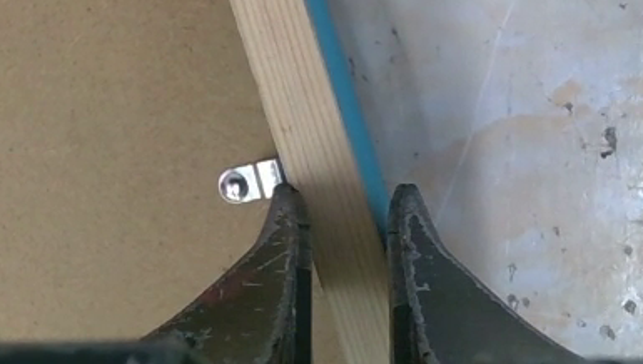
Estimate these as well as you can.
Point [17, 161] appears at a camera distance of 7.1 inches.
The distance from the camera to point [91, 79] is 6.7 inches.
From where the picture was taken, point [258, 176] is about 6.5 inches away.
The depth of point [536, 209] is 6.1 inches.
